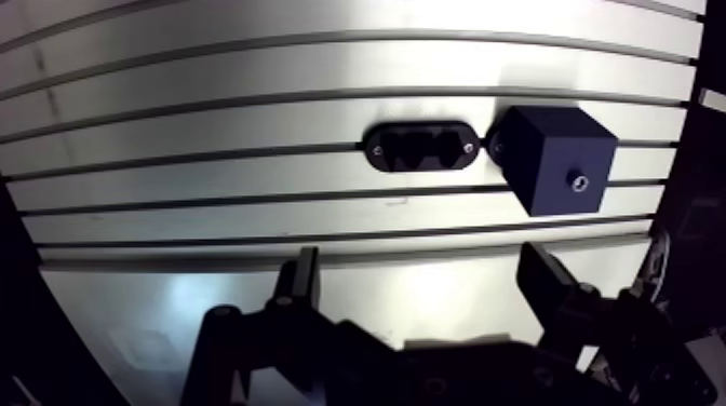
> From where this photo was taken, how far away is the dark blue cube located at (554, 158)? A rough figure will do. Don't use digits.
thirty centimetres
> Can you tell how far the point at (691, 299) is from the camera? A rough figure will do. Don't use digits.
one hundred ninety-four centimetres
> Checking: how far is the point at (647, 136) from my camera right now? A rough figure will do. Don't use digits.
thirty-six centimetres
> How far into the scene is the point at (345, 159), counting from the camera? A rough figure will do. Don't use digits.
thirty-seven centimetres
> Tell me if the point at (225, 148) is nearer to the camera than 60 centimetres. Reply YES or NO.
YES
